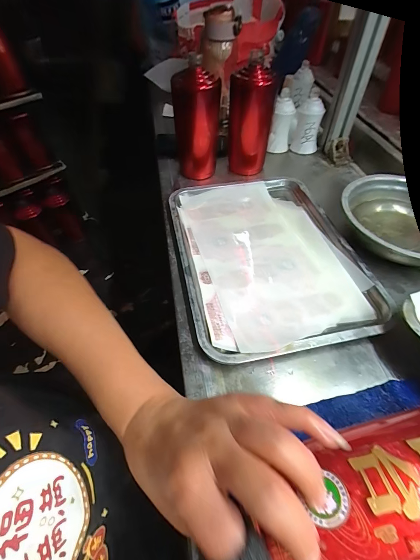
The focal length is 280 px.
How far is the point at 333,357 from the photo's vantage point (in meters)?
0.33

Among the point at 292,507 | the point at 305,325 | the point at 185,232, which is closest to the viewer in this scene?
the point at 292,507

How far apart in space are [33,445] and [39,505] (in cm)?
3.3

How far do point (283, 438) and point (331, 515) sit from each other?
2.15 inches

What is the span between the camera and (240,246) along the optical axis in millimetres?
441

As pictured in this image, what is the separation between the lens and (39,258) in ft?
0.92

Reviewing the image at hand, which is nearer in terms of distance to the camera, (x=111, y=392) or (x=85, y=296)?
(x=111, y=392)

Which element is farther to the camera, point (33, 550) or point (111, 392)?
point (111, 392)

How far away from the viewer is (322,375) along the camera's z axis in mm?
317

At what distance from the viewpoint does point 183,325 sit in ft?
1.16

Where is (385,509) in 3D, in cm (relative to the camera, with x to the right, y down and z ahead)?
(9.5, 12.4, 15.0)

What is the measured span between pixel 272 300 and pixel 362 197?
0.28 meters

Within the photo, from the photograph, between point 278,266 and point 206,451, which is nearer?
point 206,451

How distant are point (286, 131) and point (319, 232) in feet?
1.04

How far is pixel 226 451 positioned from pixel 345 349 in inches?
9.57

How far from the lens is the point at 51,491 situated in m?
0.18

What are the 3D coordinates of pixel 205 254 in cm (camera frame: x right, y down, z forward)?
(-0.7, -4.0, 43.2)

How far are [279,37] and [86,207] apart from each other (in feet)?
3.21

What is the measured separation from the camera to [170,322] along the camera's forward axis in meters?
0.79

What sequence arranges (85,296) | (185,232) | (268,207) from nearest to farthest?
(85,296), (185,232), (268,207)

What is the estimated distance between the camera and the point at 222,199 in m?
0.52

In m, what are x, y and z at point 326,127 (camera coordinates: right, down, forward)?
(0.261, -0.341, 0.621)

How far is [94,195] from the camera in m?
1.10
